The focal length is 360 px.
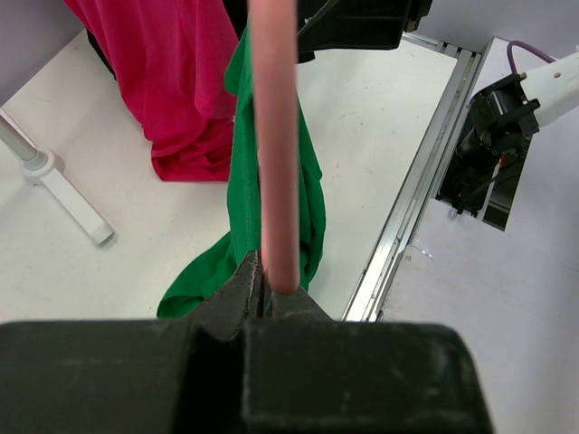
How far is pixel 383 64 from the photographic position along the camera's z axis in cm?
67.8

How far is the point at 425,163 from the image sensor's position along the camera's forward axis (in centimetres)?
59.5

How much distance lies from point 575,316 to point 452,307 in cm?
17.6

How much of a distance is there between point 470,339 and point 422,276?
105mm

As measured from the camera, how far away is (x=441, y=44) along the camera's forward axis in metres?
0.717

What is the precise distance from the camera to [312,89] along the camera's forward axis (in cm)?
65.3

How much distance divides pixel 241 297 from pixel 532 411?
0.537m

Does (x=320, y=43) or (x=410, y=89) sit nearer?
(x=320, y=43)

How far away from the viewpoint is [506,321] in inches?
19.51

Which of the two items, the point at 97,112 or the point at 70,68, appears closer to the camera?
the point at 97,112

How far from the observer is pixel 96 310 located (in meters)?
0.499

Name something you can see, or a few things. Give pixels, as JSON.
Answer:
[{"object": "t-shirt", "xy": [243, 199]}]

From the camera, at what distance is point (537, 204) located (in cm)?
56.7

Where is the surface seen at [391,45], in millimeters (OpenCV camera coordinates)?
(85, -137, 277)

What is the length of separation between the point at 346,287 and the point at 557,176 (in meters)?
0.411

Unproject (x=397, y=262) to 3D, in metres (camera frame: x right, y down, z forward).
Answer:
(0.171, 0.063, 0.528)

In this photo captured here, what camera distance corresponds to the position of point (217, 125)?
559 millimetres

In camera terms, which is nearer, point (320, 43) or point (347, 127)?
point (320, 43)
